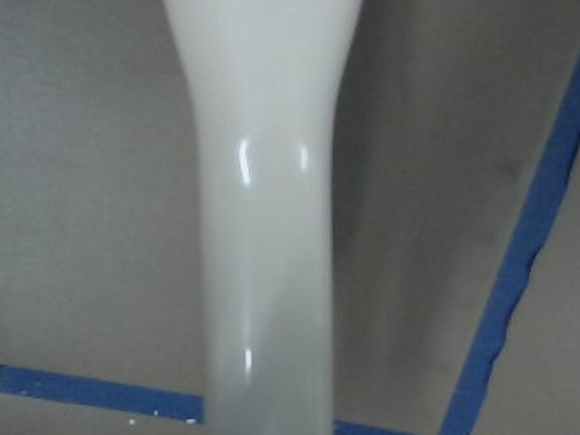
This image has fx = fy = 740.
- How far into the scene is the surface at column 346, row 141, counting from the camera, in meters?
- 0.198 meters
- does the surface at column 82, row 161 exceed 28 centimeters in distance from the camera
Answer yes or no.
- no
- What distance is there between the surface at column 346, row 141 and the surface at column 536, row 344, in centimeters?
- 8.5 centimeters
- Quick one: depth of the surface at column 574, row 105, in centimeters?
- 20.0 centimeters
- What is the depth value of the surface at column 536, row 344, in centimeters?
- 22.5 centimeters
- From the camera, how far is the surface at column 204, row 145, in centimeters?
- 13.0 centimeters
